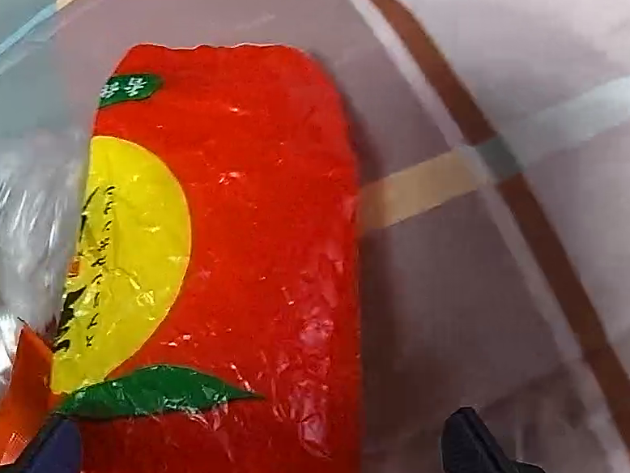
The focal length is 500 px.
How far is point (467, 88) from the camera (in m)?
0.145
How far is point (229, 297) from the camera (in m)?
0.115
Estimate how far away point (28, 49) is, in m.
0.239
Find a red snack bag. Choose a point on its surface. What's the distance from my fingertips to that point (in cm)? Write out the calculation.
Where the fingertips would meet: pixel (266, 421), depth: about 12.9 cm
Red snack bag: pixel (209, 330), depth: about 11.3 cm
Ahead = object depth - fingertip depth = 11.3 - 12.9 = -1.6 cm
Right of the fingertips: about -1.3 cm
Down from the fingertips: about -2.6 cm
Total distance = sqrt(ahead^2 + right^2 + down^2) = sqrt((-1.6)^2 + (-1.3)^2 + (-2.6)^2) = 3.3 cm
